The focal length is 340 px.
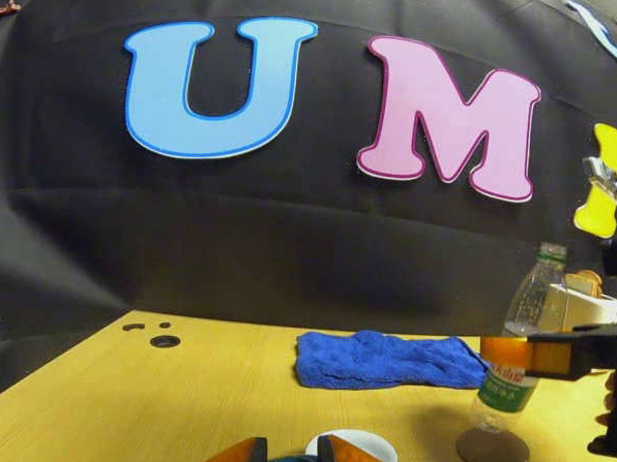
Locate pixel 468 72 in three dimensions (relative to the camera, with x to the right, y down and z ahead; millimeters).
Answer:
(289, -346, 496)

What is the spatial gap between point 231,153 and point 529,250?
2.013 ft

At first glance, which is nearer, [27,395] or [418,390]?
[27,395]

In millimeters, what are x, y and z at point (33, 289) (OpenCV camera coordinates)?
(-590, 109, 532)

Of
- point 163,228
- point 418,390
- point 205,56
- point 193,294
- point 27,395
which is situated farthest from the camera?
point 193,294

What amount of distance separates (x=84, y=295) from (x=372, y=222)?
0.621 metres

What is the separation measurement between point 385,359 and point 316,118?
0.458m

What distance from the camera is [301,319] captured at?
2.090 feet

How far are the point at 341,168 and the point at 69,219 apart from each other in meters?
0.529

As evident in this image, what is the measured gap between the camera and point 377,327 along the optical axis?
64.3cm

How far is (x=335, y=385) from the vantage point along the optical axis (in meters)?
0.435

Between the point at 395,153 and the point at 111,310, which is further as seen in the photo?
the point at 111,310

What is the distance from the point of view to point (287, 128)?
527 mm

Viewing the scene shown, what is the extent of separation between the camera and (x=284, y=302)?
2.045 ft

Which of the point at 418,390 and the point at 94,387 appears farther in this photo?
the point at 418,390

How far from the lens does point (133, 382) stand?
372mm

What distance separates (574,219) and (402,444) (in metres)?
0.641

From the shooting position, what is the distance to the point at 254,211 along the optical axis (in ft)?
1.858

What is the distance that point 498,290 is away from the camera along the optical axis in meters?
0.619

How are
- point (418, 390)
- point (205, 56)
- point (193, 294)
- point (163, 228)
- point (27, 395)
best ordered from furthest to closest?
point (193, 294) > point (163, 228) > point (205, 56) > point (418, 390) > point (27, 395)

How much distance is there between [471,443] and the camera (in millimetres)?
275

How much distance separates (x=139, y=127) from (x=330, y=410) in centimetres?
58.0

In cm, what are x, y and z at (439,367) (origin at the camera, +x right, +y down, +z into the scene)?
(21.6, 23.9, 46.8)
